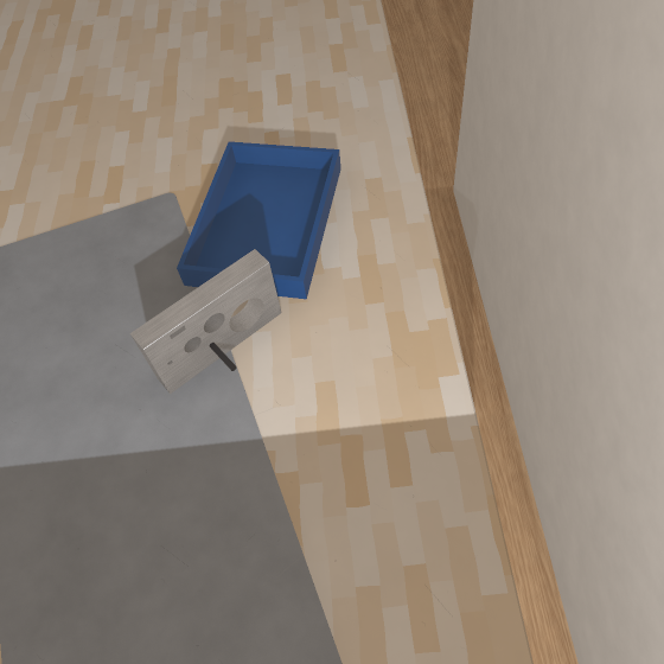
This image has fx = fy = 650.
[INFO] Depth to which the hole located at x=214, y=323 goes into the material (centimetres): 1.8 cm
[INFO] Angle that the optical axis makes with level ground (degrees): 56 deg
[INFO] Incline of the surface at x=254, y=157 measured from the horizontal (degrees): 90 deg
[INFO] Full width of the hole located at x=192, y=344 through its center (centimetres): 2.2 cm
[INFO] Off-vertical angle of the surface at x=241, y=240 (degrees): 90 deg
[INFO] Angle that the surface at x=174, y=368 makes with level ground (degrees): 89 deg
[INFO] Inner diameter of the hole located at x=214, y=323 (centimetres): 2.7 cm
